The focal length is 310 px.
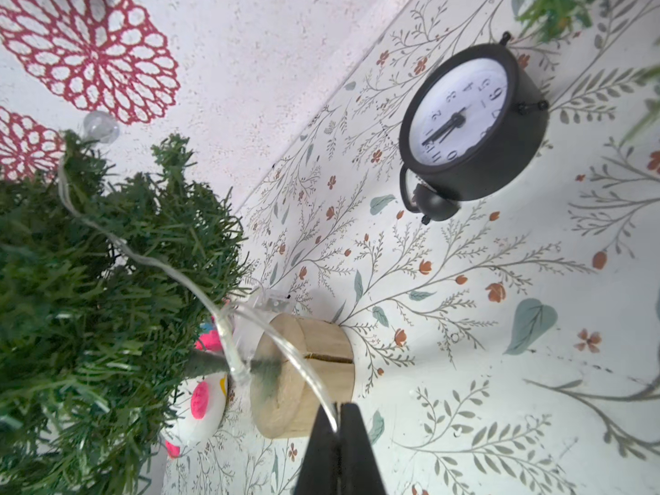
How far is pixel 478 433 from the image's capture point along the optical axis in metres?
0.172

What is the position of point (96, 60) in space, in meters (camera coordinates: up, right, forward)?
(0.243, -0.326, 0.438)

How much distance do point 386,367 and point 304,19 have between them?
41.4cm

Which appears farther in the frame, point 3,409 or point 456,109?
point 456,109

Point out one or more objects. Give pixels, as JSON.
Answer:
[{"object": "clear bulb", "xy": [101, 127]}]

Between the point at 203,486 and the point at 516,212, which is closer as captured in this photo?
the point at 516,212

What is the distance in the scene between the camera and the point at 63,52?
42.9cm

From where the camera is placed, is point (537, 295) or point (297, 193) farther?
point (297, 193)

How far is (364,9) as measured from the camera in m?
0.399

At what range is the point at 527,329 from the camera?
0.166 metres

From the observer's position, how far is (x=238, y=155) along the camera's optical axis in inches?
22.98

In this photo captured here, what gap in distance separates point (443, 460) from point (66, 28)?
602 mm

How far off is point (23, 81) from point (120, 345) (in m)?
0.530

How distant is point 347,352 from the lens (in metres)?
0.266

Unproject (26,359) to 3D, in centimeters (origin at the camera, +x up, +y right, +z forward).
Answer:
(-4.4, -12.8, 13.3)

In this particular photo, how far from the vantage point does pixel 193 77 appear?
0.462 m

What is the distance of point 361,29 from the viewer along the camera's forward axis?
0.418 metres

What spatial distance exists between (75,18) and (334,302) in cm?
46.6
